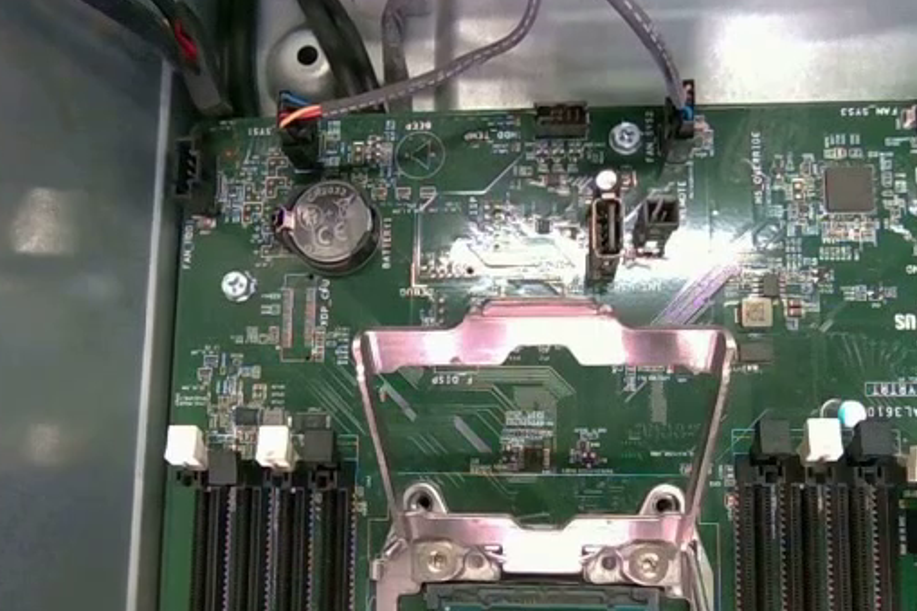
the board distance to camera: 16.6 centimeters.
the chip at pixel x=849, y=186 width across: 1.2 centimeters.
